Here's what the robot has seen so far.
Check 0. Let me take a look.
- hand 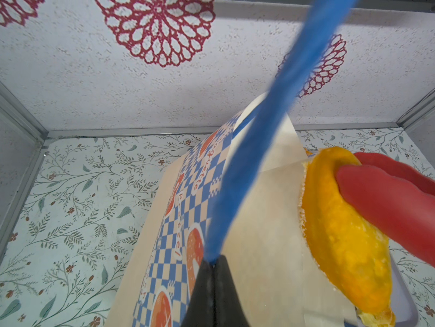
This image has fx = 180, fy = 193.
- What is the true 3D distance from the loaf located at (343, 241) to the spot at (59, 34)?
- 52 centimeters
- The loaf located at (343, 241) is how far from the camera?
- Approximately 13 centimeters.
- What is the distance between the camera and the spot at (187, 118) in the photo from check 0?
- About 56 centimeters.
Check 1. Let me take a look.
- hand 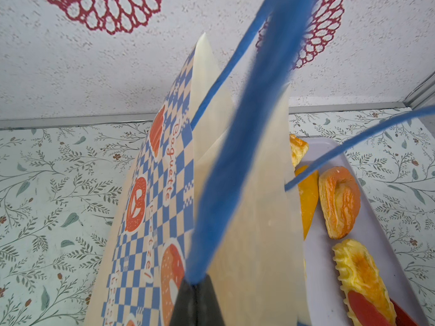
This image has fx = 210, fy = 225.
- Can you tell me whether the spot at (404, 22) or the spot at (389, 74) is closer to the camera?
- The spot at (404, 22) is closer to the camera.
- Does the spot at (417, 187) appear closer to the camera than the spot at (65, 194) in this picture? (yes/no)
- No
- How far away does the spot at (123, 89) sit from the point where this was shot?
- Somewhere near 47 centimeters.
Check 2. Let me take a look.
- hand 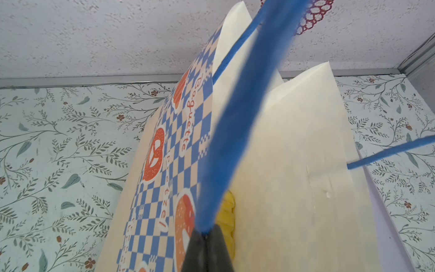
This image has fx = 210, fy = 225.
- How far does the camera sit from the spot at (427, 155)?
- Looks like 51 centimeters.
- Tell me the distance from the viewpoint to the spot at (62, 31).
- Approximately 39 centimeters.
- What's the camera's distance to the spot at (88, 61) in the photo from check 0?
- Approximately 39 centimeters.
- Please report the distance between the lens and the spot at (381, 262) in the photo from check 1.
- It's 42 centimeters away.
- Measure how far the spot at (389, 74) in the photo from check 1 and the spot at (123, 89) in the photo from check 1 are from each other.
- That's roughly 68 centimeters.
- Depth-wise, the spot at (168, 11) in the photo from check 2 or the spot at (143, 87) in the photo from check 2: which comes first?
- The spot at (168, 11) in the photo from check 2 is the nearer one.
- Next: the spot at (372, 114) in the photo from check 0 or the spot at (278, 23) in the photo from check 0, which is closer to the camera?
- The spot at (278, 23) in the photo from check 0.
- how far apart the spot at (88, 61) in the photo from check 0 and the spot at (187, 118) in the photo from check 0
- About 26 centimeters apart.
